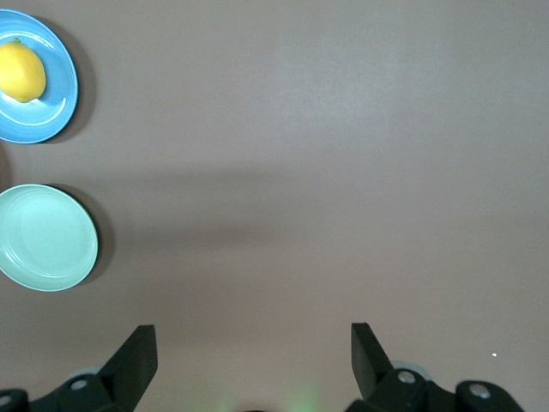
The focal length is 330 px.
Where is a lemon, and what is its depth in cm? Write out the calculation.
Position in the image: (20, 72)
Edges: (23, 44), (23, 102)
Apparent size = 102 - 44 = 58 px
Real size: about 8.4 cm
Depth = focal length * real size / apparent size = 330 * 8.4 / 58 = 47.8 cm
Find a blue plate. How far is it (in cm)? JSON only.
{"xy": [54, 111], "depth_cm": 54.3}
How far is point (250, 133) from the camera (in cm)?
55.7
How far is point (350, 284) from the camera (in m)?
0.616
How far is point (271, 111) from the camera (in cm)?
54.9
